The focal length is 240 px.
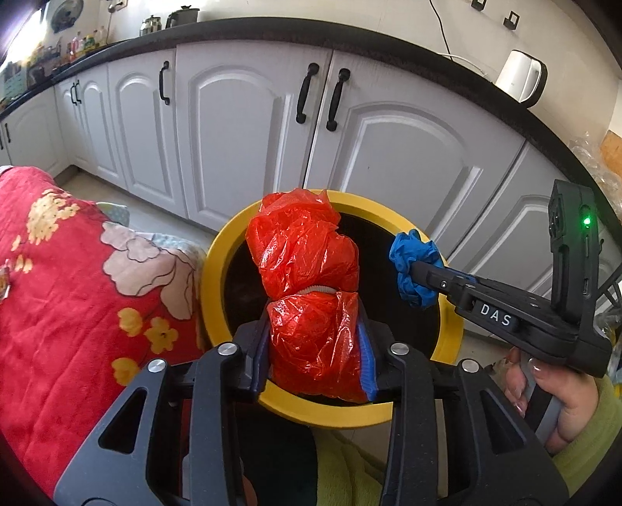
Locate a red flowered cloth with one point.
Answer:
(70, 280)

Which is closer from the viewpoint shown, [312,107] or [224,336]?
[224,336]

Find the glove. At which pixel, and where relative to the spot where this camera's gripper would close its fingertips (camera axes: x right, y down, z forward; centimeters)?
(412,253), offset (8.6, -3.0, 5.9)

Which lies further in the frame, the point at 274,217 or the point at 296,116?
the point at 296,116

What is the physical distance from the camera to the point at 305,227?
0.379 ft

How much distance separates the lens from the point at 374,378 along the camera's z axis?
0.066 metres

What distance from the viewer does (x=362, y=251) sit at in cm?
34.2

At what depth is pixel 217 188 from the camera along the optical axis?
0.635m

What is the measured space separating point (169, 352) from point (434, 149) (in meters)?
0.479

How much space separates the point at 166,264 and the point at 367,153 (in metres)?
0.406

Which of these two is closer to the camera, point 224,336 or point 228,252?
point 224,336

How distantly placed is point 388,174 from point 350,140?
10.2cm

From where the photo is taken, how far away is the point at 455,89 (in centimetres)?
28.0

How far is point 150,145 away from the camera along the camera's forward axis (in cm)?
59.9

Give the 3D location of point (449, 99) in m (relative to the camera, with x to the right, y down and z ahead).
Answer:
(0.239, -0.254, 0.301)

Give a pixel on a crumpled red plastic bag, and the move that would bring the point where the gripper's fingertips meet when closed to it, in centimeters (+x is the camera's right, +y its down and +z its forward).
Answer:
[306,253], offset (-0.1, -3.2, -2.2)

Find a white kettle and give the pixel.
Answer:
[521,75]

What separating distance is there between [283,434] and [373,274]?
0.820ft

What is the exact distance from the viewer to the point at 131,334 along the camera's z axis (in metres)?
0.106

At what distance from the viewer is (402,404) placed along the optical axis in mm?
51

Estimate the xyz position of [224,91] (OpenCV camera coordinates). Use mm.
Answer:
(-192, -346, 425)
